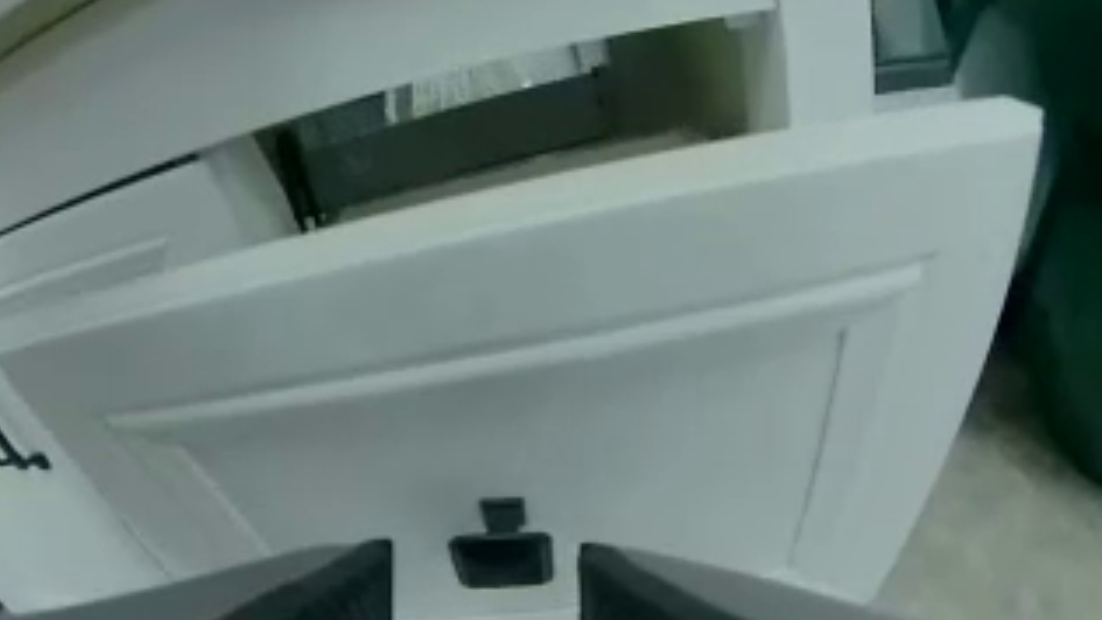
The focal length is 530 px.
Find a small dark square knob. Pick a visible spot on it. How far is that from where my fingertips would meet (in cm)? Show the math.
Where the fingertips would meet: at (449, 541), depth ≈ 10.7 cm
Small dark square knob: at (502, 544), depth ≈ 15.3 cm
Forward = object depth − fingertip depth = 15.3 − 10.7 = 4.6 cm
Right of the fingertips ≈ 1.3 cm
Down from the fingertips ≈ 2.4 cm
Straight-line distance = √(forward² + right² + down²) = √(4.6² + 1.3² + 2.4²) = 5.3 cm
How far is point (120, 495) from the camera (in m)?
0.156
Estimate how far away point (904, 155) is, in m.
0.087
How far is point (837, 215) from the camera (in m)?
0.095
